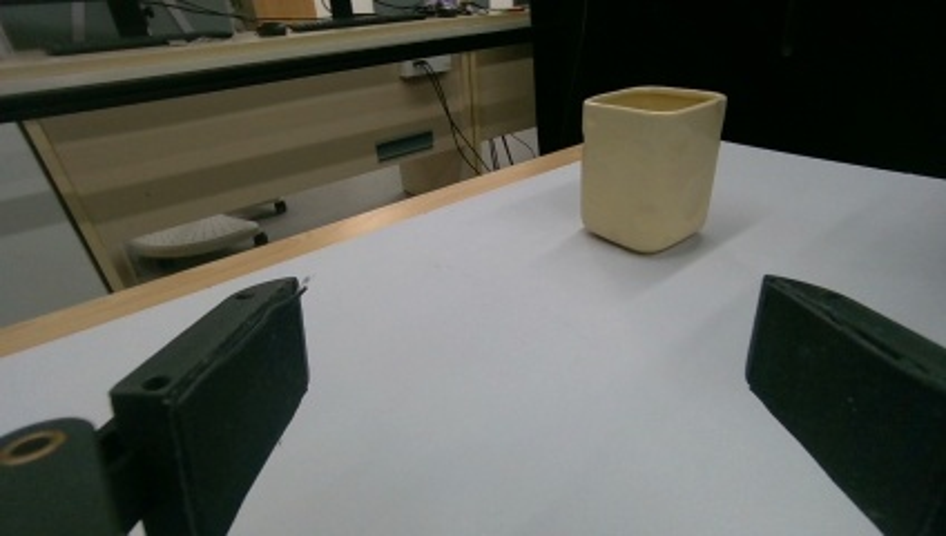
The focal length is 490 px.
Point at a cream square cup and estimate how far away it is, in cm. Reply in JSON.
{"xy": [652, 126], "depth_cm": 32.2}
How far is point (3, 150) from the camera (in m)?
1.02
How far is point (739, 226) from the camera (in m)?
0.41
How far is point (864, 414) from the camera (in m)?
0.07
